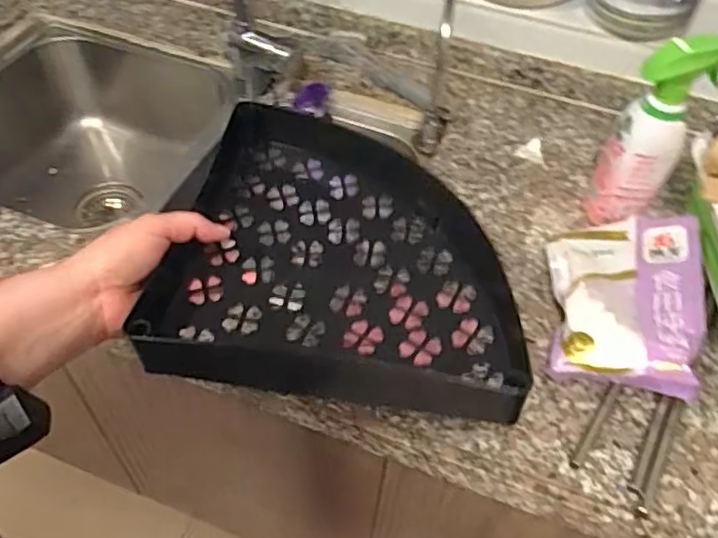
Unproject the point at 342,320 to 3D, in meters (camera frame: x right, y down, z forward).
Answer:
(-0.012, 0.038, 0.467)

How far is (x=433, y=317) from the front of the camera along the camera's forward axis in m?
0.466

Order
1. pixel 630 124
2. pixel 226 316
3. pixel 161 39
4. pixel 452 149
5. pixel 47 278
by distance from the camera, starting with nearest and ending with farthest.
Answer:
pixel 47 278 < pixel 226 316 < pixel 630 124 < pixel 452 149 < pixel 161 39

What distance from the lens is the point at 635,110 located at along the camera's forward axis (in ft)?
2.214

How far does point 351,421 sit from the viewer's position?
595 millimetres

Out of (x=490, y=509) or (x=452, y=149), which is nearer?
(x=490, y=509)

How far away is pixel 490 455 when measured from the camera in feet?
1.929

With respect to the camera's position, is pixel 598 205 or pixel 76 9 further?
pixel 76 9

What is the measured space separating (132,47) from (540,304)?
2.558 ft

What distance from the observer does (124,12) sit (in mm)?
1055

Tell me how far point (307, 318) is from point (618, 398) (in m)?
0.345

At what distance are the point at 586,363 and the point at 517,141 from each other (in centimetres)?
36.7

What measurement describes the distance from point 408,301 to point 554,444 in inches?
9.10

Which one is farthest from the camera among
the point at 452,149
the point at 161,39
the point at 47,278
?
the point at 161,39

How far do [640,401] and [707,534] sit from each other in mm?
127

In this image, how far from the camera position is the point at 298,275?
50.0 centimetres

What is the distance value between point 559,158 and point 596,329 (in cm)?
29.8

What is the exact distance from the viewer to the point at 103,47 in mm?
1074

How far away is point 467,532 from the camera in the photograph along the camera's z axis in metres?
0.763

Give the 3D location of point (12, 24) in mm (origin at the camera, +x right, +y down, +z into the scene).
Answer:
(-565, -398, 1043)

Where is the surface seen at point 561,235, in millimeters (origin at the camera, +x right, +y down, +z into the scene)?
(235, -39, 743)

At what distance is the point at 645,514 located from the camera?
1.815ft

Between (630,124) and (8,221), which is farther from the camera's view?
(8,221)
